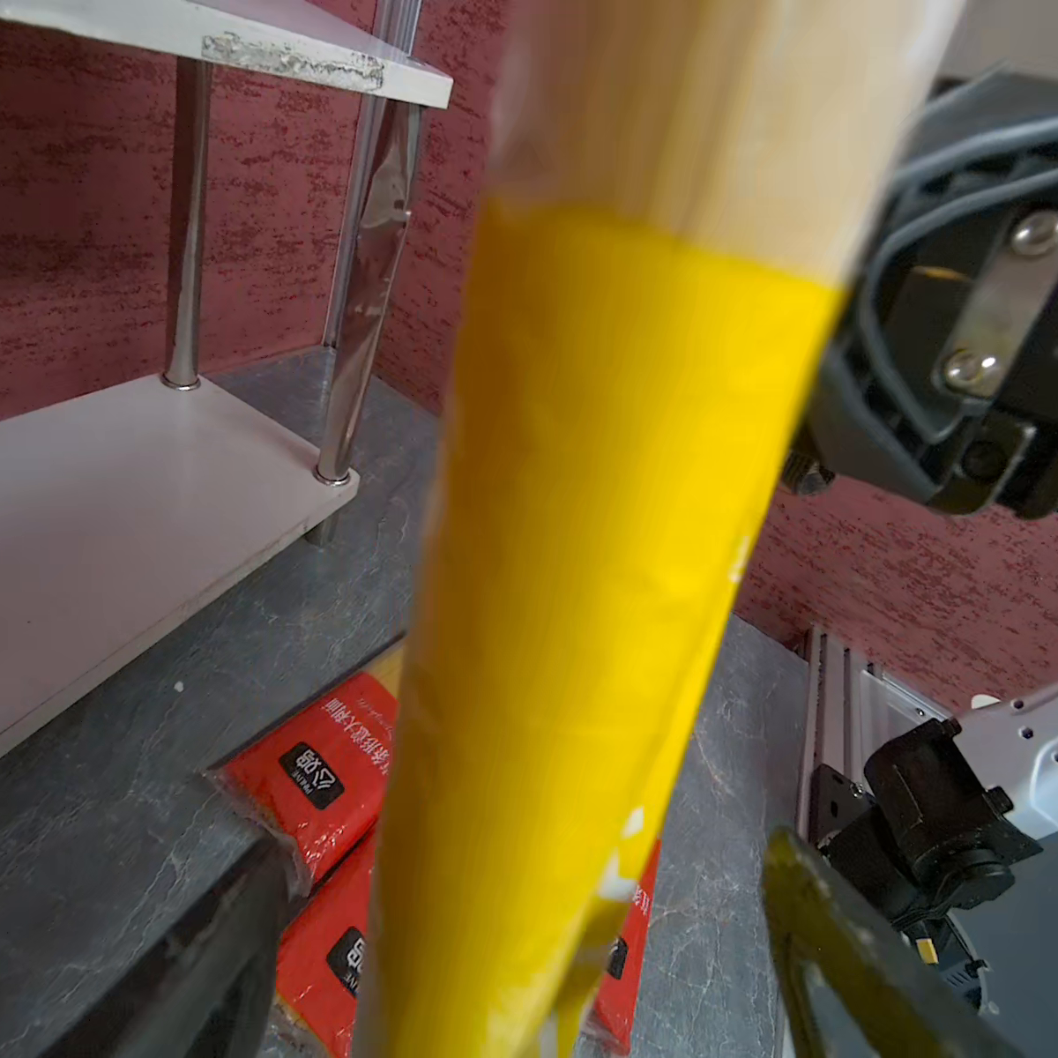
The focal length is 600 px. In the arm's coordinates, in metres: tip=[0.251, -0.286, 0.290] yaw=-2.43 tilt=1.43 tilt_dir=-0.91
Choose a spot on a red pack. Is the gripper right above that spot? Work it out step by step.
Red pack: pixel (614, 1019)
Where the gripper would land: (518, 869)
Offset right in the picture ≈ 0.147 m
Offset up in the picture ≈ 0.070 m (measured in the arm's xy plane; from this camera angle, the point appears below the landing spot)
Picture right, in the arm's axes = (cos(yaw), sin(yaw)) = (cos(-2.43), sin(-2.43)) = (-0.757, -0.653)
Picture up, in the arm's axes = (-sin(yaw), cos(yaw)) = (0.653, -0.757)
Move = offset right · picture right + offset up · picture up = 0.147 · (-0.757, -0.653) + 0.070 · (0.653, -0.757) = (-0.066, -0.149) m
Target = tip + move = (0.251, -0.286) + (-0.066, -0.149) = (0.185, -0.435) m
Distance to move = √((-0.066)² + (-0.149)²) = 0.163 m
Lined up (within 0.02 m)? 0.163 ≥ 0.02, so no
